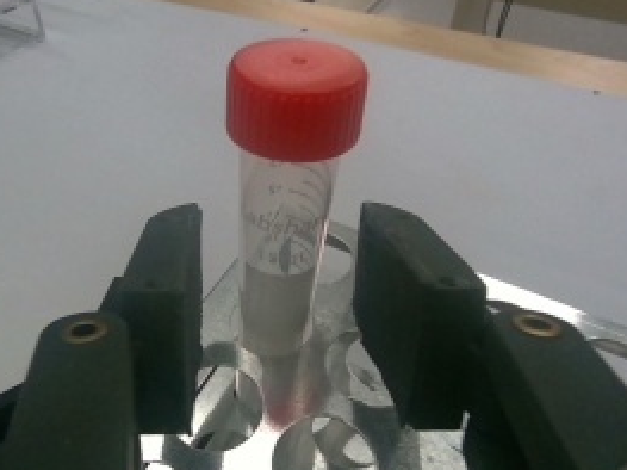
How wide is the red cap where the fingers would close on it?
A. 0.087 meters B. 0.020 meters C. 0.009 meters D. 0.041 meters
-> B. 0.020 meters
